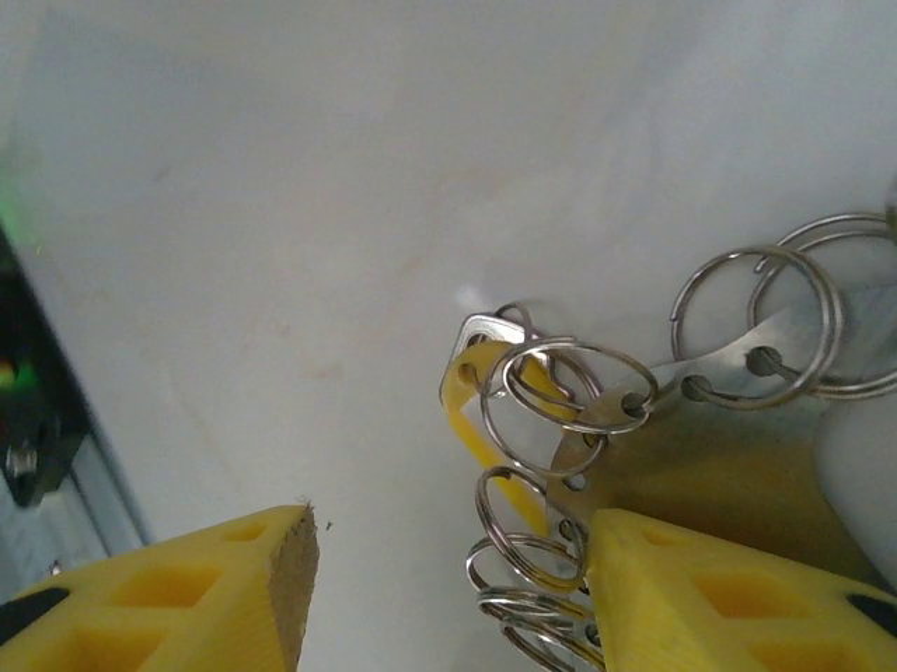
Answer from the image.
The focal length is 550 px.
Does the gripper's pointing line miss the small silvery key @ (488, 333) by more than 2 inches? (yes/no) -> No
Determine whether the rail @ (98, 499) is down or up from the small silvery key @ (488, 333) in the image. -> Down
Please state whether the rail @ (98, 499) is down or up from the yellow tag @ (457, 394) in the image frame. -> Down
